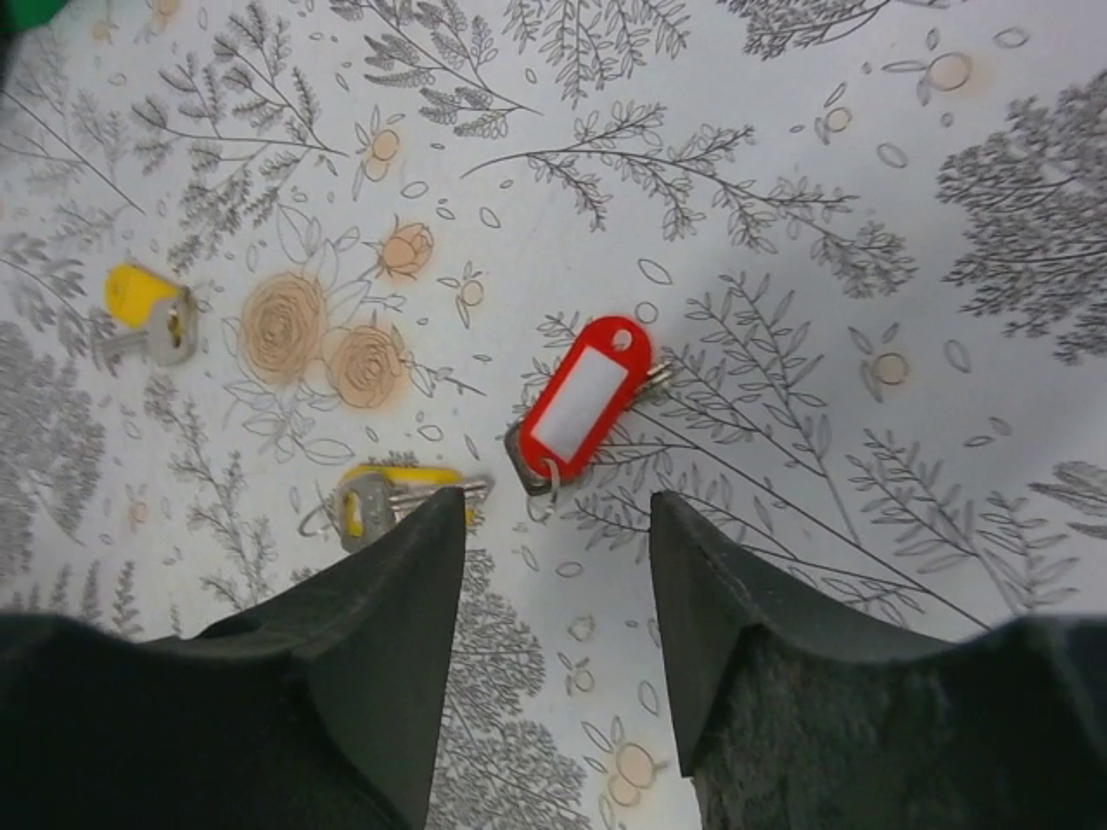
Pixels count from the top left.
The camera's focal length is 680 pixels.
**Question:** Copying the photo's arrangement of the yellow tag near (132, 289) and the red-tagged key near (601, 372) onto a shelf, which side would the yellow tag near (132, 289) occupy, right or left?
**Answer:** Left.

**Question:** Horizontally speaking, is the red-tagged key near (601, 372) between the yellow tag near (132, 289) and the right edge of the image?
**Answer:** Yes.

